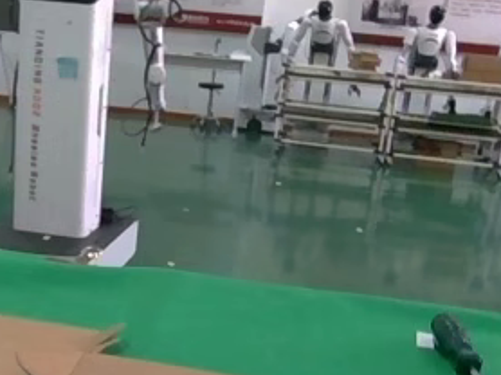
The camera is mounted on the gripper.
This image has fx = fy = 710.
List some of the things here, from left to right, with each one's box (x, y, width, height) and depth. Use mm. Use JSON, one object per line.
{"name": "metal shelf rack", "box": [274, 63, 119, 96], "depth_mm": 6172}
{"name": "white robot", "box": [283, 0, 70, 103], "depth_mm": 5994}
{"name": "brown cardboard box", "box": [348, 49, 32, 21], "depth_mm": 6026}
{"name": "white robot", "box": [400, 5, 60, 73], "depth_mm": 5826}

